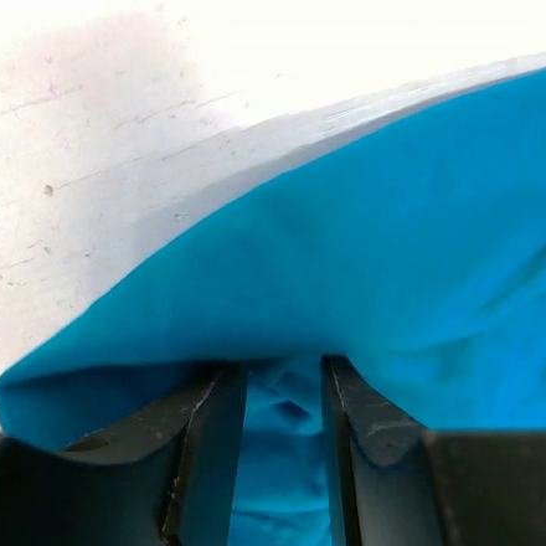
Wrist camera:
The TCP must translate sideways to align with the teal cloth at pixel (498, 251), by 7 cm right.
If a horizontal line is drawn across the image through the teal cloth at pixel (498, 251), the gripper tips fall below it.
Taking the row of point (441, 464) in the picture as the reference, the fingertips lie above it.
